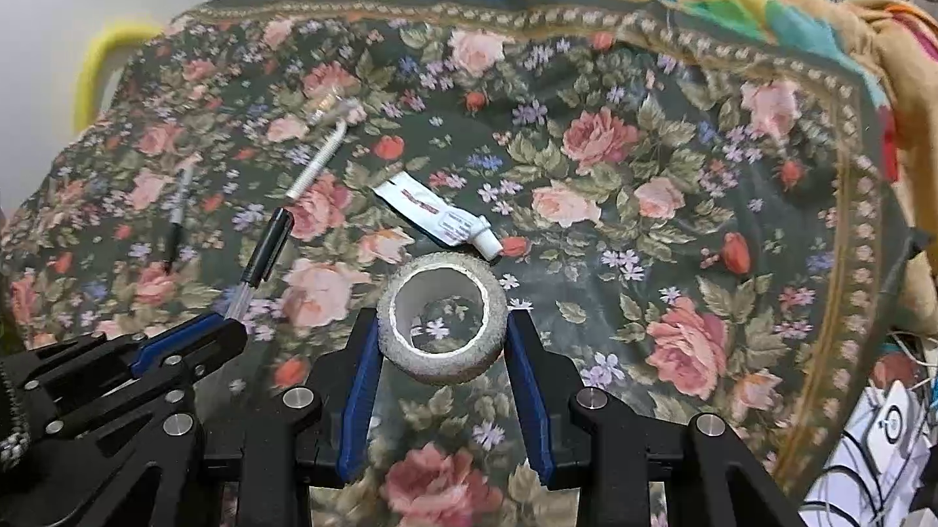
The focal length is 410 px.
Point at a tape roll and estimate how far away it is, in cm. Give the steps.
Position in the image: (430, 278)
Opposite edges: (378, 318), (507, 318)
Size in the image = 507 - 378 = 129 px
Actual size ≈ 3.7 cm
Depth = focal length · actual size / size in the image = 410 · 3.7 / 129 = 11.8 cm
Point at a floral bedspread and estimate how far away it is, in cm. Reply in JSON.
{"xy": [685, 198], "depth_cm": 23.5}
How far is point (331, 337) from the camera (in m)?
0.226
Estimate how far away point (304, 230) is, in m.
0.279
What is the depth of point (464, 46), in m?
0.343
